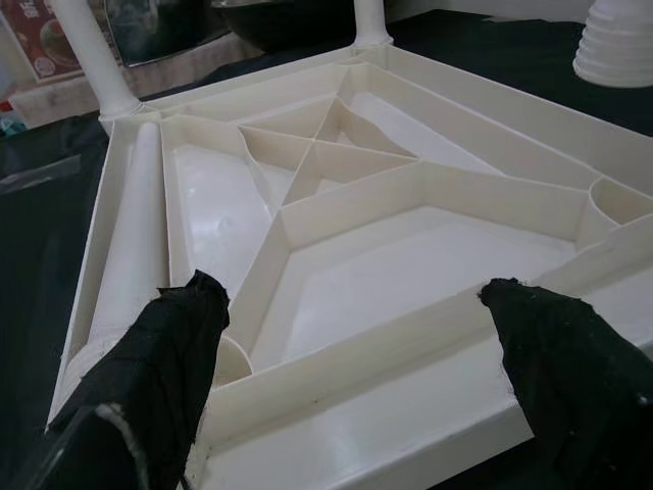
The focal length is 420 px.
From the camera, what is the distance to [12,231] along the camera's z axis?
348 mm

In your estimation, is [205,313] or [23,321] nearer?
[205,313]

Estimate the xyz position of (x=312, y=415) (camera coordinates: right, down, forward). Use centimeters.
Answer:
(-0.6, 6.0, 14.6)

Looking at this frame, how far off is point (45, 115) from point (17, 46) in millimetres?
132

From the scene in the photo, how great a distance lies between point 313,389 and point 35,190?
40.3 cm

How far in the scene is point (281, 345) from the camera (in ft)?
0.64

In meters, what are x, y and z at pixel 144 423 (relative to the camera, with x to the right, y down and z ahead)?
(-0.028, 0.027, 0.063)

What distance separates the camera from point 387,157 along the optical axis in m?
0.28

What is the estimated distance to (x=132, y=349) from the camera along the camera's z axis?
0.07 meters

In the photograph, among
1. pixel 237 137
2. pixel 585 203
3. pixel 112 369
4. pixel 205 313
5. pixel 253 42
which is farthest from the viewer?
pixel 253 42

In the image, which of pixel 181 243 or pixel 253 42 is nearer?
pixel 181 243

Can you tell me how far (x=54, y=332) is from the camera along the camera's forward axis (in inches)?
9.29

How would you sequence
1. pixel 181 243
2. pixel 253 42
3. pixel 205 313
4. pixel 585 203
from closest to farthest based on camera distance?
pixel 205 313 < pixel 585 203 < pixel 181 243 < pixel 253 42

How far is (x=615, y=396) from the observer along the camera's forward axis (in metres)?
0.06

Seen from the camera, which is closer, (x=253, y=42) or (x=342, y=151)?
(x=342, y=151)

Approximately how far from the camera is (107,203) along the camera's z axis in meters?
0.29

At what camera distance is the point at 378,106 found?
42.8cm

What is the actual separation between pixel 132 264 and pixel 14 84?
886 millimetres

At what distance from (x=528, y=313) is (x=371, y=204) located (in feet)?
0.60

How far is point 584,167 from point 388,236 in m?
0.12

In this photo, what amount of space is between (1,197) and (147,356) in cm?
46.2

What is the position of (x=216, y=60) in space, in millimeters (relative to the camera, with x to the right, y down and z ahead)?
(-244, -401, 892)

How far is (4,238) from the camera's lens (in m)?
0.34
